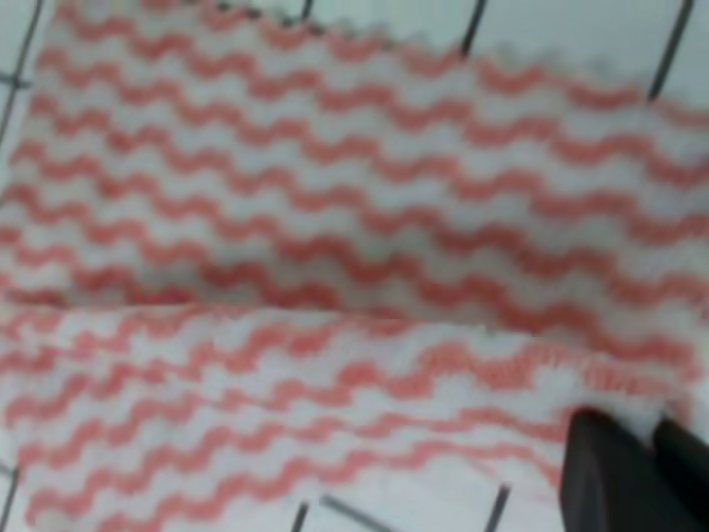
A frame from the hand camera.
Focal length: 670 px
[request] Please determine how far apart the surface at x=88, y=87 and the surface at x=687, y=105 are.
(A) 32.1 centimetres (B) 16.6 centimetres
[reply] B
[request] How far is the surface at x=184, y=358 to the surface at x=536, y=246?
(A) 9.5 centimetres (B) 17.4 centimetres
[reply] A
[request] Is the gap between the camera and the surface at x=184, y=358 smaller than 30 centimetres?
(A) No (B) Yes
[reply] B
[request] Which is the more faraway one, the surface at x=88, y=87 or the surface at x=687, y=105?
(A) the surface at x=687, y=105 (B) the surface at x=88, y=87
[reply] B
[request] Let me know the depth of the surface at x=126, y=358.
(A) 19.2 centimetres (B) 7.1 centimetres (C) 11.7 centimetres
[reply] A
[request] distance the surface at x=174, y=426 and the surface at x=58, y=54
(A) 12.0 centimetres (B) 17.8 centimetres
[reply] A
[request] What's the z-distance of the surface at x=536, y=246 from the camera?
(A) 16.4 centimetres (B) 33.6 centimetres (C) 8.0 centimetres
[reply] A
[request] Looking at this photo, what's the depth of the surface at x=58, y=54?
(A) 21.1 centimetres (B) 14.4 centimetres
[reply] A
